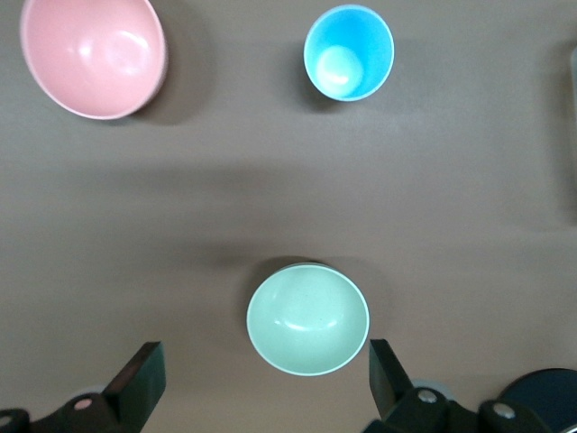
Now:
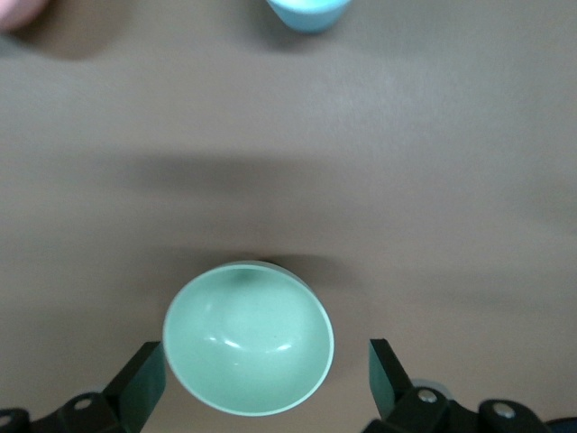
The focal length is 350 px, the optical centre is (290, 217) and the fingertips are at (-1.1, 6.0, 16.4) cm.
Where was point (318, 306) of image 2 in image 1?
[355, 289]
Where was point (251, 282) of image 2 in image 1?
[304, 278]
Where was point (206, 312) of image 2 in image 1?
[273, 303]
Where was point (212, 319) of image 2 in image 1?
[277, 308]
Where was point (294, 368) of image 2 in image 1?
[338, 339]
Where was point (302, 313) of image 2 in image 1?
[343, 297]
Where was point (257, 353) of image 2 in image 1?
[310, 330]
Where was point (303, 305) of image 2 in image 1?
[343, 291]
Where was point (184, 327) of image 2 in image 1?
[259, 315]
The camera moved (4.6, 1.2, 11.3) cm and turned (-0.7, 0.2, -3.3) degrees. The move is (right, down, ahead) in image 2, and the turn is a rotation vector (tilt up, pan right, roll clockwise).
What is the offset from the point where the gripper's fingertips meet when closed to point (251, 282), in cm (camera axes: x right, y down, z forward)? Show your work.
Same point in image 1: (304, 278)
Lens distortion: small
With the camera's turn undone = (304, 278) rotated by (0.7, -0.2, 3.3) degrees = (299, 274)
Parallax in x = 299 - 251 = 48 px
Pixels from centre = 299 - 290 = 9 px
Depth = (focal length * move right - pixels from centre * move ahead) / parallax = (350 * 4.6 - 9 * 11.3) / 48 = (1610 - 101.7) / 48 = 1508.3 / 48 = 31.4 cm
Right of the camera = (x - centre x) * depth / focal length = (251 - 290) * 31.4 / 350 = -3.5 cm
Down from the camera = (y - centre y) * depth / focal length = (282 - 217) * 31.4 / 350 = 5.8 cm
Offset = (right, down, depth) - fingertips = (-3.5, 5.8, 31.4) - (-1.1, 6.0, 16.4) = (-2.4, -0.2, 15.0) cm
Between the fingers? no
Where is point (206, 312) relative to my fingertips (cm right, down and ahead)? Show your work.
Same point in image 1: (273, 303)
Lens distortion: small
With the camera's turn undone = (273, 303) rotated by (0.7, -0.2, 3.3) degrees = (267, 297)
Parallax in x = 267 - 206 = 61 px
Pixels from centre = 267 - 290 = -23 px
Depth = (focal length * move right - pixels from centre * move ahead) / parallax = (350 * 4.6 - (-23) * 11.3) / 61 = (1610 - (-259.9)) / 61 = 1869.9 / 61 = 30.7 cm
Right of the camera = (x - centre x) * depth / focal length = (206 - 290) * 30.7 / 350 = -7.4 cm
Down from the camera = (y - centre y) * depth / focal length = (312 - 217) * 30.7 / 350 = 8.3 cm
Offset = (right, down, depth) - fingertips = (-7.4, 8.3, 30.7) - (-1.1, 6.0, 16.4) = (-6.3, 2.3, 14.3) cm
Between the fingers? no
